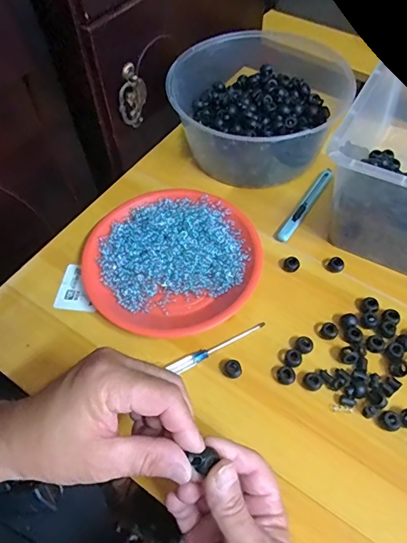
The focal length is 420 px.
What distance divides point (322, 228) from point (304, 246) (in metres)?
0.036

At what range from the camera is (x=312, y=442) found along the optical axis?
388 millimetres

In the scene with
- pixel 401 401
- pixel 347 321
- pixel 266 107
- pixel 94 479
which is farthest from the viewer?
pixel 266 107

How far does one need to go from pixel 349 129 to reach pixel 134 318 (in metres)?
0.285

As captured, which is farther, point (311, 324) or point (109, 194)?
point (109, 194)

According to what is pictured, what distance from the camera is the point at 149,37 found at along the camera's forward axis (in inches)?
20.95

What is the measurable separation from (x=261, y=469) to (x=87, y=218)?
393 mm

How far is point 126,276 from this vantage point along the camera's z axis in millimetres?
473

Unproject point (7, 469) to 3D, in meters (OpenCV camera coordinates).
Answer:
(-0.123, 0.124, 0.267)

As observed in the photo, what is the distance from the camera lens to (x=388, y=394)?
15.74 inches

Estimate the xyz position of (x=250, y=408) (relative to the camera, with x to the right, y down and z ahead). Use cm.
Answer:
(4.5, 13.1, 40.8)

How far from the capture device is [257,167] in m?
0.533

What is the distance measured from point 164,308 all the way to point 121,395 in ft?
0.672

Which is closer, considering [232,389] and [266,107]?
[232,389]

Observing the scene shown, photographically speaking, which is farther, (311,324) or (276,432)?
(311,324)

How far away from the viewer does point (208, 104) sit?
59.3 centimetres

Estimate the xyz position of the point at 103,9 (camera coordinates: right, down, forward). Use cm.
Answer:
(-10.9, -28.6, 46.4)

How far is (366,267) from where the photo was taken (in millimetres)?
478

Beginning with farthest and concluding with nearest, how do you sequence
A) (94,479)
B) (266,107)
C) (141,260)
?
(266,107)
(141,260)
(94,479)

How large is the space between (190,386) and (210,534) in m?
0.133

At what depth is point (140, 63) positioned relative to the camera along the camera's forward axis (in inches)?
21.59

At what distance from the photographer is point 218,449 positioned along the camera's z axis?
11.55 inches

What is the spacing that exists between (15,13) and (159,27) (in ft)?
0.582
